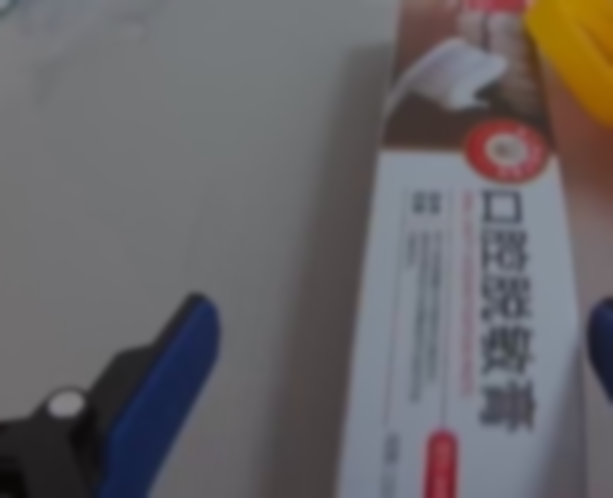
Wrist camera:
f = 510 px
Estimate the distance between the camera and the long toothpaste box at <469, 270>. Close to 4.7 in.
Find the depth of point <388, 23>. The camera is 9.2 in from point <388, 23>.
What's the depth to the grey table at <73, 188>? Roughly 8.3 in from the viewpoint.
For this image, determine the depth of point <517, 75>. Its depth is about 5.8 in.
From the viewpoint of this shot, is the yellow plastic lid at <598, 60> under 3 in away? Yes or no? No
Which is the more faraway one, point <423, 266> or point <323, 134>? That's point <323, 134>.
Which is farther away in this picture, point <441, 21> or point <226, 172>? The more distant is point <226, 172>.
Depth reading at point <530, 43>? The camera is 6.1 in from point <530, 43>.
